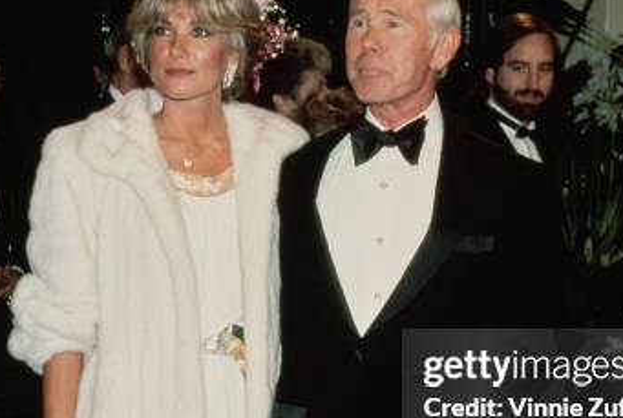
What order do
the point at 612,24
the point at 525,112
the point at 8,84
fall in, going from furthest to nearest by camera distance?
the point at 8,84 > the point at 612,24 > the point at 525,112

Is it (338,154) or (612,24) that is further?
(612,24)

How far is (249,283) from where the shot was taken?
307 cm

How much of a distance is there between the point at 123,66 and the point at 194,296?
10.1ft

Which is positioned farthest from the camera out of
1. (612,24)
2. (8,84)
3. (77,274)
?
(8,84)

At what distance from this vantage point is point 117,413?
302cm

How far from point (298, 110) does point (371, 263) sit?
2884mm

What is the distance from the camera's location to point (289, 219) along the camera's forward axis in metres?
3.17

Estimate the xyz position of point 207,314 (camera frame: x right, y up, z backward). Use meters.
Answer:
(-0.22, -0.22, -3.11)

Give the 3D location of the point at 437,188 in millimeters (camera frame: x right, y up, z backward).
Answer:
(269, 43, -3169)

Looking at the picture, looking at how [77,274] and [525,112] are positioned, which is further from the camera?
[525,112]

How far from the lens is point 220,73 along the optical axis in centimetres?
323

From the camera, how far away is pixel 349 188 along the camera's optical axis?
10.6 ft

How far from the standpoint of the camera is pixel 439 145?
10.8 feet

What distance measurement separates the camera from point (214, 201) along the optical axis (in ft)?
10.4

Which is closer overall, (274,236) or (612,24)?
(274,236)

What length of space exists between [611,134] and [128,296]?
3006 mm

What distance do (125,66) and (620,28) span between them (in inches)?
170

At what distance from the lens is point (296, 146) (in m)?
3.31

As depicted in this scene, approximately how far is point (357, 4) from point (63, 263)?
86 cm

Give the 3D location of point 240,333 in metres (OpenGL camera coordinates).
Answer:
(-0.15, -0.26, -3.12)

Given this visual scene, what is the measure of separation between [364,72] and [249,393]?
739mm

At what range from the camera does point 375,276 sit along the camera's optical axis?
10.4 ft
